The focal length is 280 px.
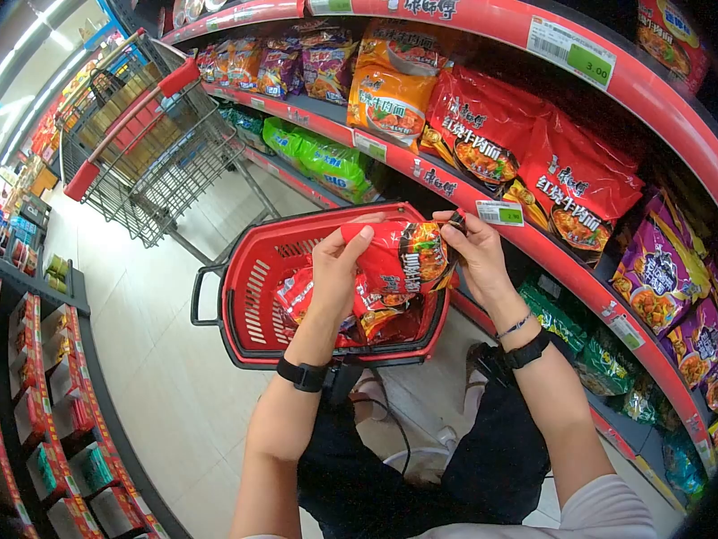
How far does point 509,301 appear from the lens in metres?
0.300

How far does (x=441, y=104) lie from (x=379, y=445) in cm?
84.6

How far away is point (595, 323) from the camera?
1.308 feet

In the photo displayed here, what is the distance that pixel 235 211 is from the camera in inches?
43.08

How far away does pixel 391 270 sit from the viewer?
355mm

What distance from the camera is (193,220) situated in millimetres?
1061

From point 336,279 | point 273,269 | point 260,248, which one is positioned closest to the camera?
point 336,279

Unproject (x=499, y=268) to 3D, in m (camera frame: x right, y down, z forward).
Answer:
(0.172, -0.001, 0.308)

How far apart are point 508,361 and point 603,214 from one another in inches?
9.28

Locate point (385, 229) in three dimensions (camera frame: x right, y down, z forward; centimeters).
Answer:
(3.0, -4.5, 31.2)

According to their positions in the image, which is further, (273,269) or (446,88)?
(273,269)

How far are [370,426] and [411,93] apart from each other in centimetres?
80.0

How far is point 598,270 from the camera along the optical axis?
0.297m

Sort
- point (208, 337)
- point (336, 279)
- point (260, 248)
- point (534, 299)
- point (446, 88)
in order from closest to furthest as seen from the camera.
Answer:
point (336, 279), point (446, 88), point (534, 299), point (260, 248), point (208, 337)

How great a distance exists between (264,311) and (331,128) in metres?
0.471

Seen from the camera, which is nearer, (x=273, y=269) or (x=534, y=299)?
(x=534, y=299)

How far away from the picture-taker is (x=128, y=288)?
103.2 centimetres

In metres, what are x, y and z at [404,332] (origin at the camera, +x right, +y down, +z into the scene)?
(0.107, 0.148, 0.632)

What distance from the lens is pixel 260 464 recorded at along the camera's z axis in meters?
0.258

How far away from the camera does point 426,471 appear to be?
18.53 inches

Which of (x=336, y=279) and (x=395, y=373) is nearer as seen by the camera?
(x=336, y=279)

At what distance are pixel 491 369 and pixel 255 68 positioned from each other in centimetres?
88.6

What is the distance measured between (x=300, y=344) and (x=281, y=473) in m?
0.177
